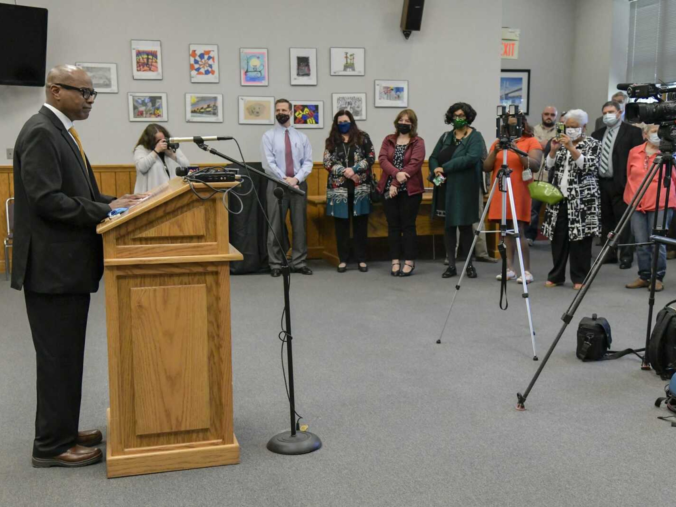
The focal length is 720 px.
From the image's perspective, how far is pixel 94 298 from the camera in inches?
227

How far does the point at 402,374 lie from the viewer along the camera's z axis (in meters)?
3.71

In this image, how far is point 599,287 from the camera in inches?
236

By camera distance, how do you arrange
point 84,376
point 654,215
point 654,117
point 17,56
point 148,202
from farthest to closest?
point 17,56, point 654,215, point 84,376, point 654,117, point 148,202

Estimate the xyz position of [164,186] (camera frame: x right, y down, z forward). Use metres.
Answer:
(-0.65, -0.25, 2.72)

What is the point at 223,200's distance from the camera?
253 centimetres

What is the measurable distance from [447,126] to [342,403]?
201 inches

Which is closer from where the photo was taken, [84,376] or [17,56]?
[84,376]

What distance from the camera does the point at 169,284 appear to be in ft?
8.29

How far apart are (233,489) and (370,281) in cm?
406

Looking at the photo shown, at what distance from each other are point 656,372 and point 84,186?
2.88 metres

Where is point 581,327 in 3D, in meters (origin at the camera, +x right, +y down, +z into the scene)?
(1.34, 0.41, 3.96)

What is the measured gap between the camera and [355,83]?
7584 millimetres

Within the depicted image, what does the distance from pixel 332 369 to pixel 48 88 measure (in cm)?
200

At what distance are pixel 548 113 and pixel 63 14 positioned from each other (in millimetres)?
5385

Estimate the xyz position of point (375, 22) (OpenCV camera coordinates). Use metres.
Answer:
(0.39, -2.43, 7.59)

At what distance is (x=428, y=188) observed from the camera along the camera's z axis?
7.90 meters

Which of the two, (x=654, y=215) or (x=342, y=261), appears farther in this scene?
(x=342, y=261)

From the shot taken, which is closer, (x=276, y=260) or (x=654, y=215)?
(x=654, y=215)

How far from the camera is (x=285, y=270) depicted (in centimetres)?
258

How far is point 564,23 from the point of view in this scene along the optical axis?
1079cm

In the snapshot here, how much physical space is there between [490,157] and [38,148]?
414 centimetres

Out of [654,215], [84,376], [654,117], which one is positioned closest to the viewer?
[654,117]
